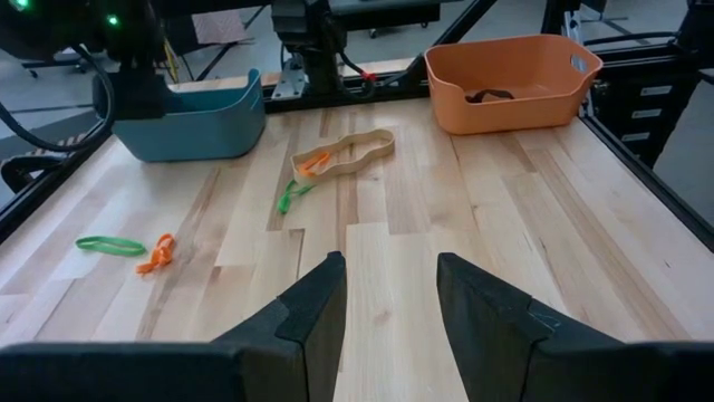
From where this photo was taken, how far away is point (379,42)? Roughly is fine. Tell me briefly.
=> The picture puts point (379,42) at a depth of 113 inches.
How far does point (484,259) lie from the point of view of this shot? Roughly is fine. Answer in a sentence.
=> From where the picture was taken, point (484,259) is about 13 inches away.
Next, the distance between point (17,102) and point (425,190). Roughly is fine. Tell me briefly.
=> The distance separating point (17,102) and point (425,190) is roughly 166 inches.
Find the depth of point (17,102). Roughly is fine. Tell me briefly.
=> The range from the camera to point (17,102) is 124 inches.
Depth of point (542,198) from the viewer? Roughly is fine. Tell me briefly.
=> The distance from the camera to point (542,198) is 15 inches.
